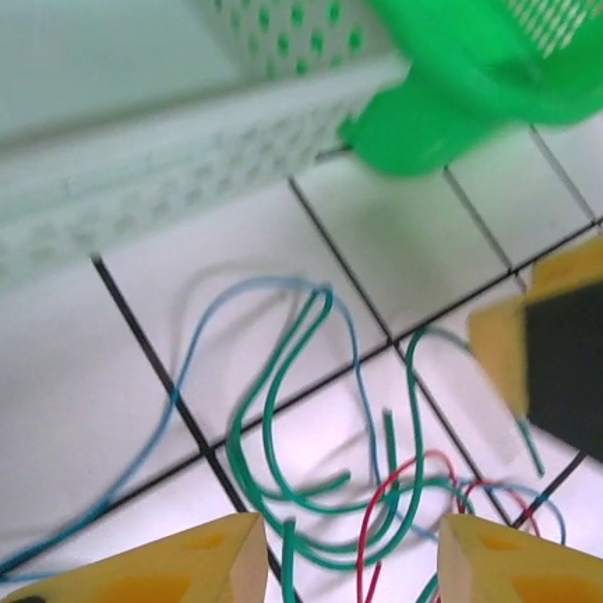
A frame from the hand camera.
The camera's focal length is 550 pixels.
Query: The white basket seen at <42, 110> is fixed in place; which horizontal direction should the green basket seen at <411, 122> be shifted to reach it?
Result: left
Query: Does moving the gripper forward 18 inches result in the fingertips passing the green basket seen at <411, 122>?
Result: yep
